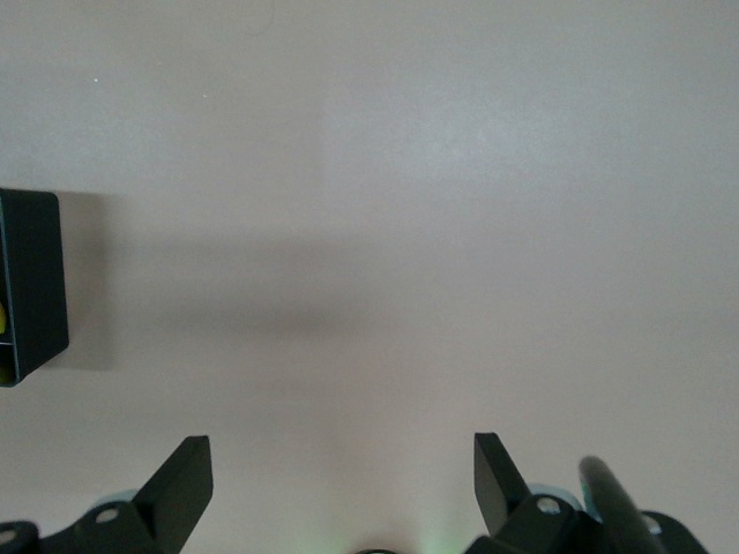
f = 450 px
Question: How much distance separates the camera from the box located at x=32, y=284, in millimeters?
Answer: 545 mm.

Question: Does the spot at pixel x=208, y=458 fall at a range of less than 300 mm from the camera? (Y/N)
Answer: Y.

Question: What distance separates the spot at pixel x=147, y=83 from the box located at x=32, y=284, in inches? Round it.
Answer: 11 in.

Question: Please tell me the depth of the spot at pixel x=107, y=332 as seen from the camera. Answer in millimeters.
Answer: 629 mm.

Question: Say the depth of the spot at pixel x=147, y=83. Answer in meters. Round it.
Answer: 0.56 m.

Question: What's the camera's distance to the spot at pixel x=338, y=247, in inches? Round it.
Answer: 23 in.

